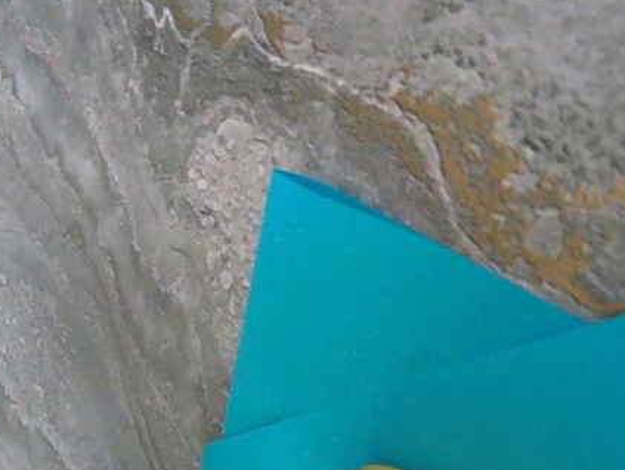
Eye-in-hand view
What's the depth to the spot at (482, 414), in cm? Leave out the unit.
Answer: 7.3
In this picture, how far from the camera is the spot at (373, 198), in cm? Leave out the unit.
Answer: 8.5
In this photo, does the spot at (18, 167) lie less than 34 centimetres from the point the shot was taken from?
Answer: Yes.
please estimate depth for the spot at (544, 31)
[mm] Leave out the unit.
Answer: 65
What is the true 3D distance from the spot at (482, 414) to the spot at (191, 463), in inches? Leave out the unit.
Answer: 3.3
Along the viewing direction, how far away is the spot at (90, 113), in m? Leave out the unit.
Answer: 0.145
